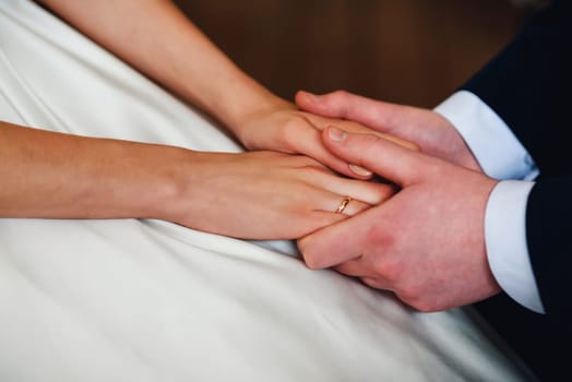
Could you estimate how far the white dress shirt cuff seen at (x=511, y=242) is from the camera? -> 0.590 metres
